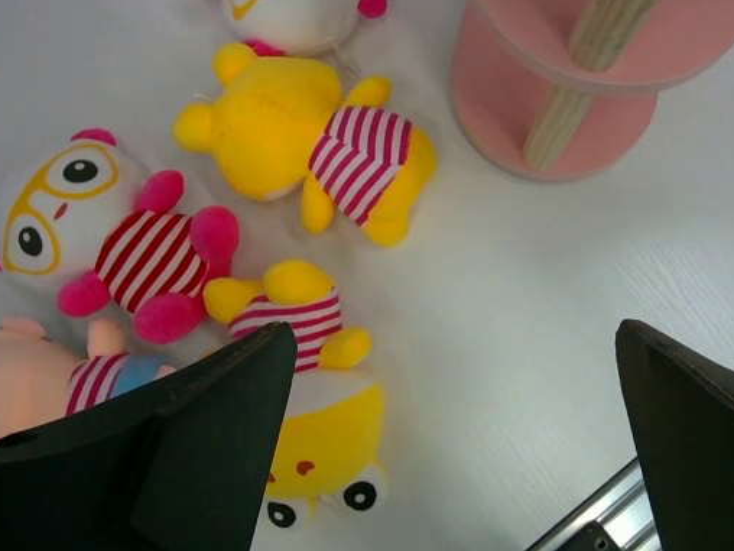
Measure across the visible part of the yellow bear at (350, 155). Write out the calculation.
Physical size: about 16.6 cm
Endpoints: (219, 98), (422, 187)
Apparent size = sqrt((422 - 219)^2 + (187 - 98)^2) = 222 px
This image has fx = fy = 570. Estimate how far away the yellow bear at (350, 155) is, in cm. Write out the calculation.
Depth = focal length * physical size / apparent size = 570 * 16.6 / 222 = 42.6 cm
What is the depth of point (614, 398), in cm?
46.6
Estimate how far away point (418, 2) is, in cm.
51.6
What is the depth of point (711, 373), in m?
0.102
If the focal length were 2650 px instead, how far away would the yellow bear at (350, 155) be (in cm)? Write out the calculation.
Depth = focal length * physical size / apparent size = 2650 * 16.6 / 222 = 198.2 cm
